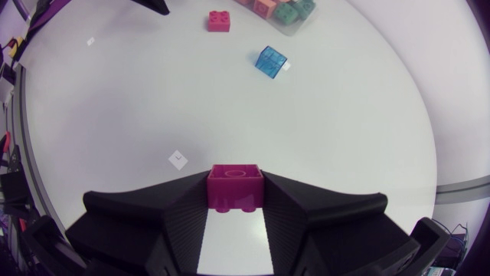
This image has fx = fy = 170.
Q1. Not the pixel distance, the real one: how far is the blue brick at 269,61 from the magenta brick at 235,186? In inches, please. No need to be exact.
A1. Best guess: 7 inches.

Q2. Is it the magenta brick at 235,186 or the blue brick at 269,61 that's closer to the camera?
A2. The magenta brick, by the look of it.

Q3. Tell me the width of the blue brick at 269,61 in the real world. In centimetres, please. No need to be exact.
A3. I'd estimate 3 centimetres.

